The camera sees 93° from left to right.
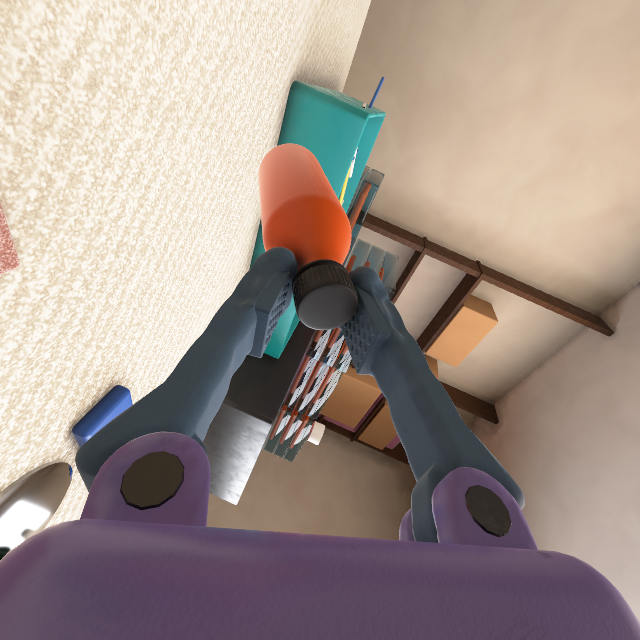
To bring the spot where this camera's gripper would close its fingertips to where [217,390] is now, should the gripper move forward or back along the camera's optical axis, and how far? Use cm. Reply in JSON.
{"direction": "back", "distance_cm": 5.9}

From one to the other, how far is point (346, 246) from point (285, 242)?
0.095 ft

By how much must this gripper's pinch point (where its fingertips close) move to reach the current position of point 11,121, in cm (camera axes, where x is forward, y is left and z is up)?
(8.5, 22.2, 12.9)

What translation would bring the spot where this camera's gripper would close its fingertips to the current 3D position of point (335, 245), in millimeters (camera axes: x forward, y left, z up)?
(-4, -8, 17)

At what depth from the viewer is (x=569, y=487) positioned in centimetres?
202.4

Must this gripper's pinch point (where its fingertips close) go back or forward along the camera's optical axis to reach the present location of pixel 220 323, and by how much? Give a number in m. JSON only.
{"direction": "back", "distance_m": 0.047}

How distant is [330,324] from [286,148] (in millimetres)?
129

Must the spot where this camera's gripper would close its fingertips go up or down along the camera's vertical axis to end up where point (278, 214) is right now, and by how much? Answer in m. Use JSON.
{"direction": "up", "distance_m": 0.032}

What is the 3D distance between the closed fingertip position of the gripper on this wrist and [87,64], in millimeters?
299

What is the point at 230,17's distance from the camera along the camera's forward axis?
1.275ft

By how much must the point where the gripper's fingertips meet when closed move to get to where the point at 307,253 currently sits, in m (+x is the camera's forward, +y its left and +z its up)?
(-0.010, 0.004, 0.013)

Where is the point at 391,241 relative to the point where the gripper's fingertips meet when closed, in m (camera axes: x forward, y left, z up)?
(2.319, -0.578, 0.619)

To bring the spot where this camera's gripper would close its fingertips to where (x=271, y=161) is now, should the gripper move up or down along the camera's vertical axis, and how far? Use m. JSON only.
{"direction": "up", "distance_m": 0.080}

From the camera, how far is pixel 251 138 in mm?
583

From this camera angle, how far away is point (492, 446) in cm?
286.8

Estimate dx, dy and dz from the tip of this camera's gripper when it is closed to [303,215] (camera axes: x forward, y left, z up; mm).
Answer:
(-4, 6, 30)

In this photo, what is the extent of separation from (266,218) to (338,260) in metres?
0.04

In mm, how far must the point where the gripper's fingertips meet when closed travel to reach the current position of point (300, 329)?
1193

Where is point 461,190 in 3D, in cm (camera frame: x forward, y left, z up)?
(213.6, -99.3, 90.9)

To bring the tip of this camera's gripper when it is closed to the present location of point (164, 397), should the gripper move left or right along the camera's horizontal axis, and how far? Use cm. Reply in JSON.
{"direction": "left", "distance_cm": 3.2}
